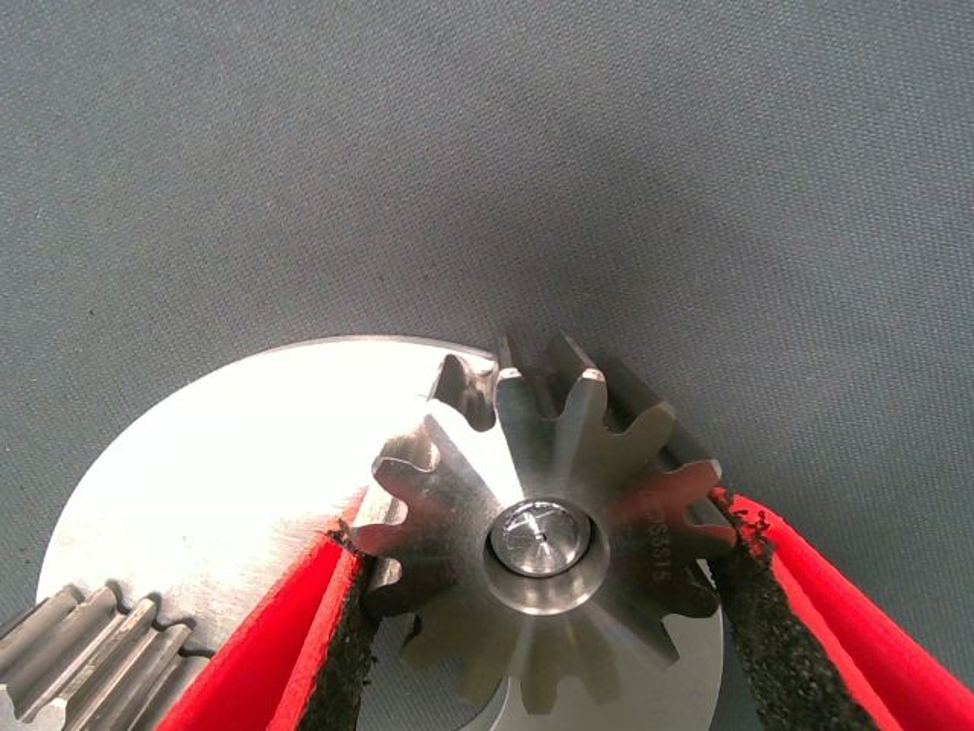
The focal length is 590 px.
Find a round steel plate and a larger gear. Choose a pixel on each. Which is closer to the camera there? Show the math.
Round steel plate: at (229, 474), depth ≈ 10.5 cm
Larger gear: at (548, 520), depth ≈ 7.5 cm
Compare the depths: 7.5 < 10.5
Closer: larger gear
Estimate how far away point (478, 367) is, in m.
0.100
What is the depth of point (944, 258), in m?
0.106
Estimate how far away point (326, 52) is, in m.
0.095
